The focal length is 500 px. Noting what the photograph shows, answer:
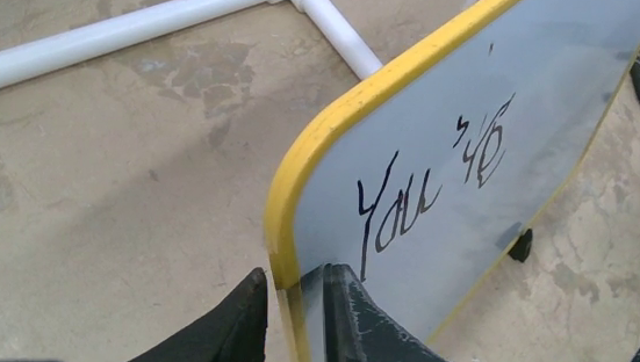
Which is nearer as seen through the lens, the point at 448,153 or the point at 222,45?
the point at 448,153

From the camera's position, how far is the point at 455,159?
0.593 feet

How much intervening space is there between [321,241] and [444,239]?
0.109m

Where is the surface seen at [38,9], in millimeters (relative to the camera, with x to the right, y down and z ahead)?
(-244, -149, 438)

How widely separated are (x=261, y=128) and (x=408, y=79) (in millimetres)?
315

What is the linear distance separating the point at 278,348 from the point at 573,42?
0.267 m

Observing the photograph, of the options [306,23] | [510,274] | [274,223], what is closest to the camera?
[274,223]

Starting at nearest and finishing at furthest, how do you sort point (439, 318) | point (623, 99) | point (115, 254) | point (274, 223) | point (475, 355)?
point (274, 223)
point (439, 318)
point (115, 254)
point (475, 355)
point (623, 99)

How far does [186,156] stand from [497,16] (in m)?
0.305

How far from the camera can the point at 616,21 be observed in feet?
0.844

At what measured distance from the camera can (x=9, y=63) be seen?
384 mm

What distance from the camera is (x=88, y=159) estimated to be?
0.385m

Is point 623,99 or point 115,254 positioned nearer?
point 115,254

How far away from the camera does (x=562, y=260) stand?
1.451 feet

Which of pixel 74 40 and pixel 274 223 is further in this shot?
pixel 74 40

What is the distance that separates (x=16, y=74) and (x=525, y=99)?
0.371 m

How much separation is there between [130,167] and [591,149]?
44.8 cm

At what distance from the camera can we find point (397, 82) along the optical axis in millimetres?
122

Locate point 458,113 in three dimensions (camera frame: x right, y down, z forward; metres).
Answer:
(0.045, -0.022, 0.161)

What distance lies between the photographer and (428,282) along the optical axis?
0.818 feet

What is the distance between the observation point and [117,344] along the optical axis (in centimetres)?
33.2

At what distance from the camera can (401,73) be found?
0.123 meters

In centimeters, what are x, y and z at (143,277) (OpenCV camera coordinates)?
(-12.5, 6.9, 35.5)
